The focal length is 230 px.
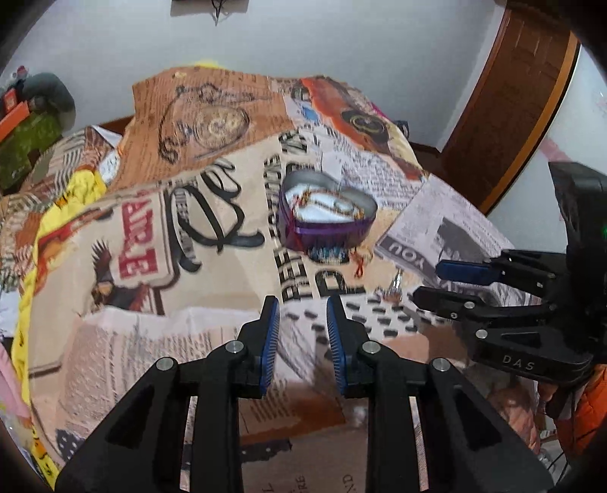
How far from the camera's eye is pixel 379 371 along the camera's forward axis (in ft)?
0.212

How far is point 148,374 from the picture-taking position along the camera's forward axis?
0.187ft

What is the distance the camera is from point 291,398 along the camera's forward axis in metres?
0.113

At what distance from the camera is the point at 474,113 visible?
53.38 inches

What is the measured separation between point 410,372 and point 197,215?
0.230 m

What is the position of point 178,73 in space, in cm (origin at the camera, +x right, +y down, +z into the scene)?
(-31.6, -42.8, 40.3)

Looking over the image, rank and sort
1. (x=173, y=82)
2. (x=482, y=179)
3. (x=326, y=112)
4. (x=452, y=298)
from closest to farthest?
1. (x=452, y=298)
2. (x=173, y=82)
3. (x=326, y=112)
4. (x=482, y=179)

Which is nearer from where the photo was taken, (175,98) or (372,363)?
(372,363)

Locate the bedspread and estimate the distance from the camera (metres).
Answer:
[151, 228], 0.188 metres

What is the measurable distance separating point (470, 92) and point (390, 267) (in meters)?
2.199

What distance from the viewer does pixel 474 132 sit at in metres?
1.421

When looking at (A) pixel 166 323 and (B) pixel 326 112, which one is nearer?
(A) pixel 166 323

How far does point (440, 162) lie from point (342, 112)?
1.799m

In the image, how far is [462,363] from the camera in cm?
13.1

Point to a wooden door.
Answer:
[512,94]

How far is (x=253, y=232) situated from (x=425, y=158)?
7.005 ft

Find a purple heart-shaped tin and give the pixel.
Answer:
[326, 215]

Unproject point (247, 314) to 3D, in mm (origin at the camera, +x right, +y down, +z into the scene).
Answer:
(-41, 51, 160)

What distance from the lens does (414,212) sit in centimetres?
28.5

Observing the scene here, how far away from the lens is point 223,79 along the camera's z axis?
513mm
